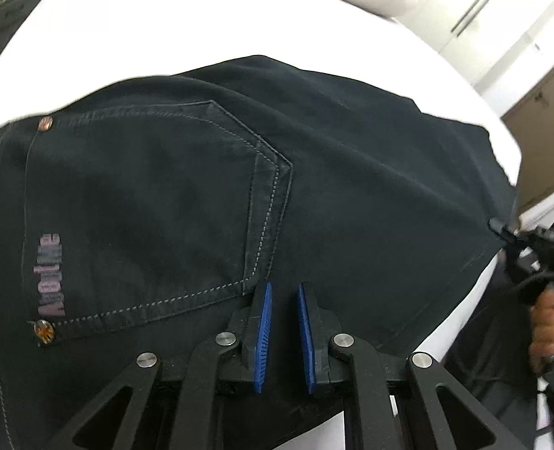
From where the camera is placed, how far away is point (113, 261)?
10.2 cm

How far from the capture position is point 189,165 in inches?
5.12

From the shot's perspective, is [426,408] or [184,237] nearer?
[426,408]

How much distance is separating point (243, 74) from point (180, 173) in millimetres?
96

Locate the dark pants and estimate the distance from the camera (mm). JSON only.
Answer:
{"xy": [354, 173], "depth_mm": 161}

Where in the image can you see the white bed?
[175,19]

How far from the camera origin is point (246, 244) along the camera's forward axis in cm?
12.7

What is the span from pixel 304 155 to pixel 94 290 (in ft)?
0.448

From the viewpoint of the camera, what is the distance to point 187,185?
0.127m

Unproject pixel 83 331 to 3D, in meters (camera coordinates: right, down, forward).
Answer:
(-0.086, 0.046, 0.083)

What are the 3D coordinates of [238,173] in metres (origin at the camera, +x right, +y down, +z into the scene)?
(-0.021, -0.028, 0.138)

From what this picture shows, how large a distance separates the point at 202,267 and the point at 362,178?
0.114 meters

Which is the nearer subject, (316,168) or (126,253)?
(126,253)

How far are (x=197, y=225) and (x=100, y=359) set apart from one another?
0.268 ft

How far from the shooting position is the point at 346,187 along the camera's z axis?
15.6 centimetres

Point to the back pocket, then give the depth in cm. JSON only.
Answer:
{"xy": [145, 215], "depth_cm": 11.3}

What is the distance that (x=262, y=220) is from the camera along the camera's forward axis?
0.133m

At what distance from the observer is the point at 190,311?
4.21 inches

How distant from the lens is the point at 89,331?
3.37 inches

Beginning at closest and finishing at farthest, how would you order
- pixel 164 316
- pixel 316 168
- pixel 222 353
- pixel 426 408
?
pixel 426 408, pixel 222 353, pixel 164 316, pixel 316 168
